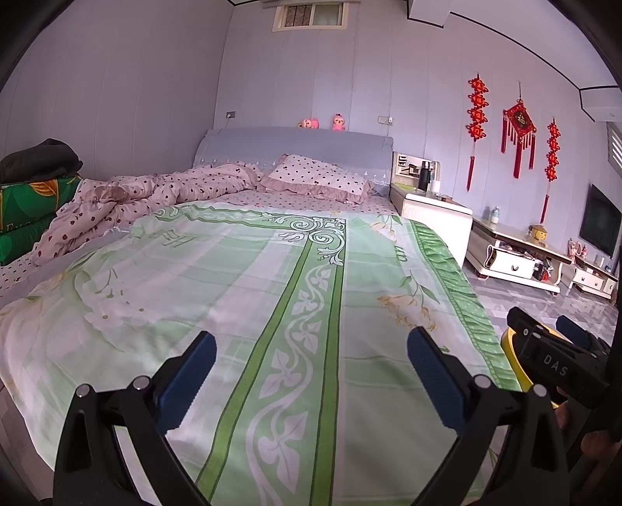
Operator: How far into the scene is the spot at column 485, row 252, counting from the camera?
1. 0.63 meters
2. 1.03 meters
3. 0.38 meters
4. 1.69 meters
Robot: 4
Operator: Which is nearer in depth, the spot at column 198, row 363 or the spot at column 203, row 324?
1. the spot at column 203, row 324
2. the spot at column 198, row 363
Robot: 2
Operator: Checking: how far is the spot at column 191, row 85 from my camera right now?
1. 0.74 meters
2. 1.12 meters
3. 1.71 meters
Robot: 3
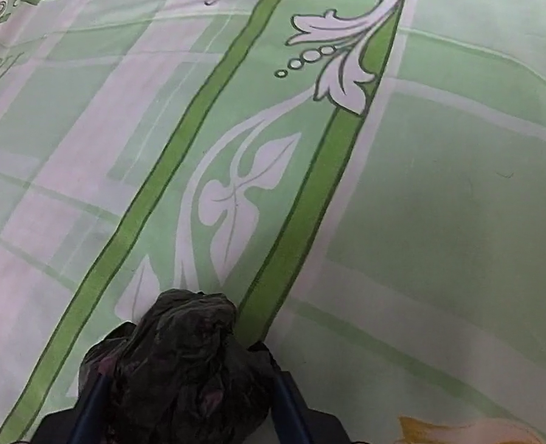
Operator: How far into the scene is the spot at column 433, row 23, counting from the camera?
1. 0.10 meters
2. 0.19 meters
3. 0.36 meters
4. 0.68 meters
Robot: 2
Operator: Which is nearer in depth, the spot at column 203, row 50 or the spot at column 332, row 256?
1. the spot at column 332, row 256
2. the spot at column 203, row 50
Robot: 1
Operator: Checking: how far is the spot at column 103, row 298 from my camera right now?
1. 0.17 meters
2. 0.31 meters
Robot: 1
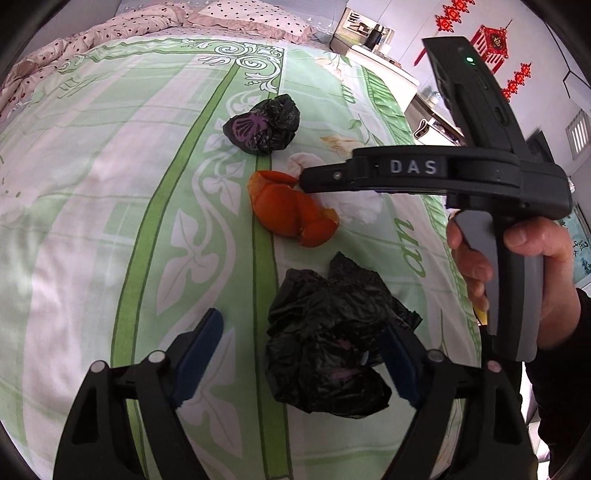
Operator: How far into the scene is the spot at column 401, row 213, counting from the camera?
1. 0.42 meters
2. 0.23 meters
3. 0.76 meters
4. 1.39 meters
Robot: 2
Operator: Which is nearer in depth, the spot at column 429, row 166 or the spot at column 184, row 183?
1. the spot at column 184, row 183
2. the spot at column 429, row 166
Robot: 2
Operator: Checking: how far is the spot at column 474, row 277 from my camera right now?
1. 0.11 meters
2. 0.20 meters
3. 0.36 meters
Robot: 1
